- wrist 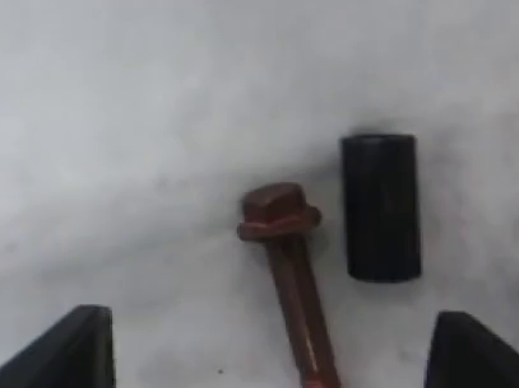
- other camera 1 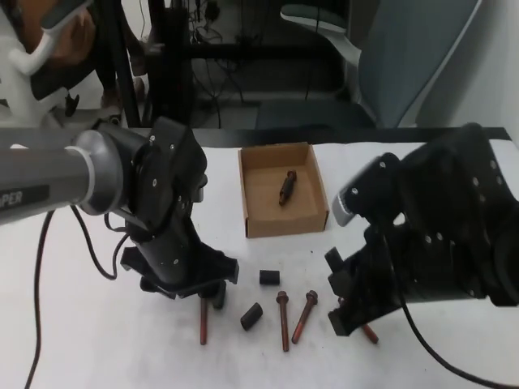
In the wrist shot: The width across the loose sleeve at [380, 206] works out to 0.017m.
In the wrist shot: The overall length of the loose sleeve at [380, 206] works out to 0.035m.
